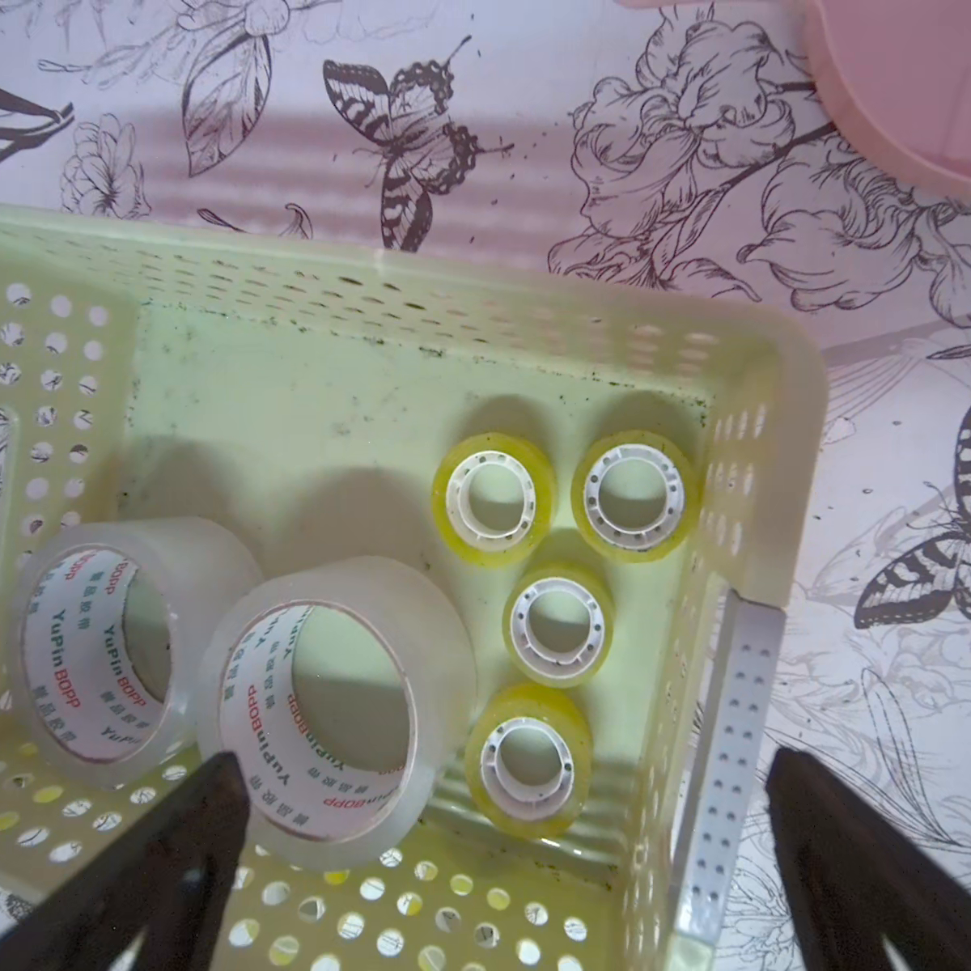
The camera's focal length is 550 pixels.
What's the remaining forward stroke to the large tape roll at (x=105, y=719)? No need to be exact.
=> 11 cm.
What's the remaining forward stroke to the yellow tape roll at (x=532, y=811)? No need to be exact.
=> 7 cm.
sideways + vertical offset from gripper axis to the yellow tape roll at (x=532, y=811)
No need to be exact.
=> 1 cm to the right / 11 cm down.
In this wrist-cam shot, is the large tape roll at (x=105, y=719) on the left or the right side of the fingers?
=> Left.
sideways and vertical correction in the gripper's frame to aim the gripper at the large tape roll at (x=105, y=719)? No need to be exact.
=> 18 cm to the left / 11 cm down.
